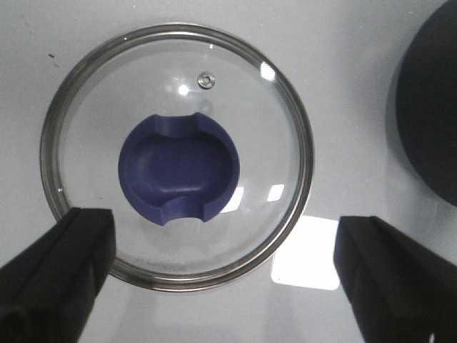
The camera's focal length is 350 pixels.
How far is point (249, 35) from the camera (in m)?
0.24
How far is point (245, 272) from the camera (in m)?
0.24
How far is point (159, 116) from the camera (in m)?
0.18
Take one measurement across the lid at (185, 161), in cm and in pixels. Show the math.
Actual span ≈ 17.6 cm
Edges: (82, 59), (274, 250)
Span in pixels = √((274 − 82)² + (250 − 59)²) = 271 px
